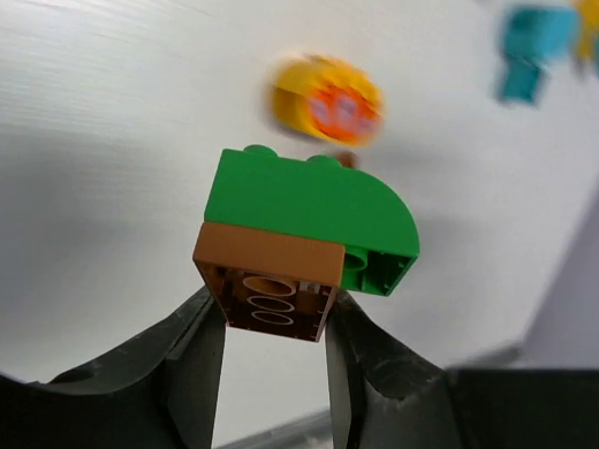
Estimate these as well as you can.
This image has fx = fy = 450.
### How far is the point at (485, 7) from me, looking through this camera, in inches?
13.7 in from the camera.

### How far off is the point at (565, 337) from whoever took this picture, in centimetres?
Roughly 73.7 cm from the viewpoint.

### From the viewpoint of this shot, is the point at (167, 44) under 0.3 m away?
Yes

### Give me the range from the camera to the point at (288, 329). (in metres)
It's 0.146 m away.

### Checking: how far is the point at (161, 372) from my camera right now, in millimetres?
About 77 mm.

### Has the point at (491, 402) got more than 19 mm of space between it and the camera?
Yes

